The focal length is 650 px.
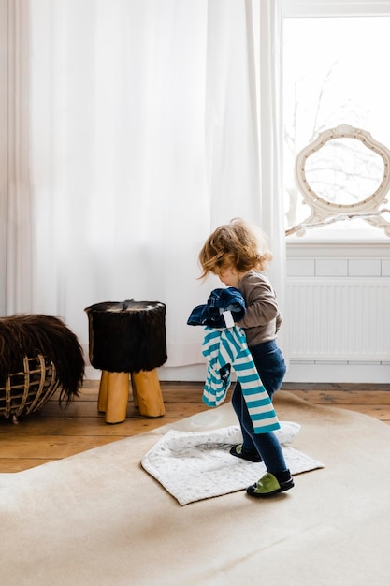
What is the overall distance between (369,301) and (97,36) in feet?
5.76

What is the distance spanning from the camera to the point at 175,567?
1.51 metres

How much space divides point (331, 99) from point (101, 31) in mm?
1200

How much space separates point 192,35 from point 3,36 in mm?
869

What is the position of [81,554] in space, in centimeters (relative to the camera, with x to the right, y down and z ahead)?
(-27, 63, 158)

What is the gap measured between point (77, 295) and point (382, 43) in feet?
6.55

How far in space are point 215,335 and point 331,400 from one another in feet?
3.92

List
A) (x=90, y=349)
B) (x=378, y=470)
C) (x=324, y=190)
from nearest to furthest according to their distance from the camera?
(x=378, y=470)
(x=90, y=349)
(x=324, y=190)

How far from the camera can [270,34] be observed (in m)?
2.90

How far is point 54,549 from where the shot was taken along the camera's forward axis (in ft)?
5.24

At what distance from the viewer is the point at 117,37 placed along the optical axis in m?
2.95

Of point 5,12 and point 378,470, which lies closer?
point 378,470

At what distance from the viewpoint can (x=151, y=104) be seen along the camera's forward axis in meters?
2.98

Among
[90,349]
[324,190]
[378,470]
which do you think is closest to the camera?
[378,470]

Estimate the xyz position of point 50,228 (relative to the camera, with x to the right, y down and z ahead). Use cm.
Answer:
(-67, -30, 305)

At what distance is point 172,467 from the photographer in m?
2.10

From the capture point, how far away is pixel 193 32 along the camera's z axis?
2.95 metres

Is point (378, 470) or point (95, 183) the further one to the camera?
point (95, 183)

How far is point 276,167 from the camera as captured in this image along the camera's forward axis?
297 cm

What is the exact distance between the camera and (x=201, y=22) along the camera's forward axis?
2949 millimetres

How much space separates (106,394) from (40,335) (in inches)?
15.3

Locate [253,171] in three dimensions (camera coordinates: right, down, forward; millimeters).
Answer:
(267, -549, 2953)

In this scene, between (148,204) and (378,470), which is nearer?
(378,470)
